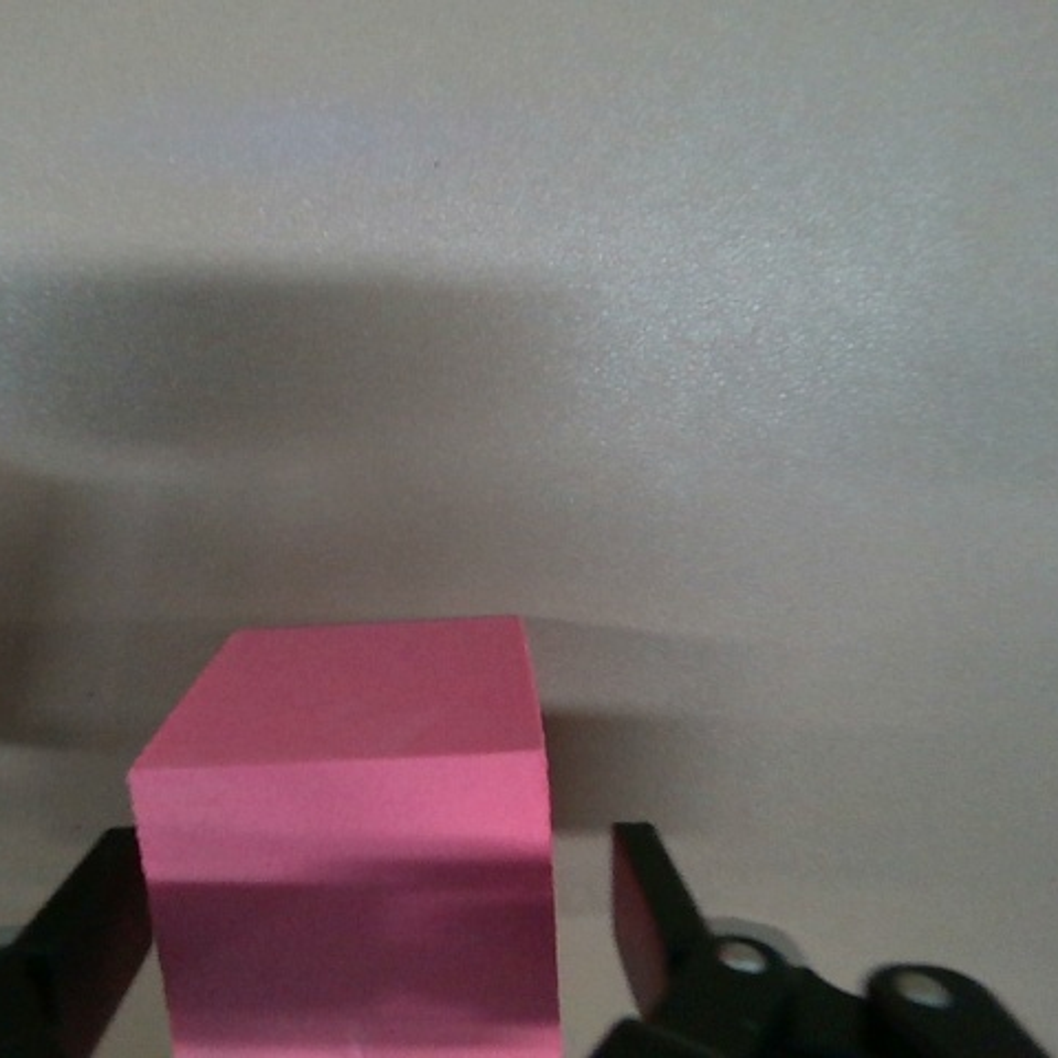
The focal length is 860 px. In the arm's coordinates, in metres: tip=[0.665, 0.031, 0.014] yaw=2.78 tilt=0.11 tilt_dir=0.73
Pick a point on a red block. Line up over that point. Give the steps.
Red block: at (338, 794)
Where the gripper would land: (383, 843)
Error right in the image ≈ -0.001 m
Error up in the image ≈ 0.032 m
Image right, in the arm's axes = (cos(yaw), sin(yaw)) = (cos(2.78), sin(2.78)) = (-0.935, 0.354)
Image up, in the arm's axes = (-sin(yaw), cos(yaw)) = (-0.354, -0.935)
Move = error right × image right + error up × image up = -0.001 × (-0.935, 0.354) + 0.032 × (-0.354, -0.935) = (-0.010, -0.030) m
New position = tip + move = (0.665, 0.031) + (-0.010, -0.030) = (0.655, 0.001) m
Length of the move = √((-0.010)² + (-0.030)²) = 0.032 m
Lined up to begin with (within 0.02 m)? 0.032 ≥ 0.02, so no
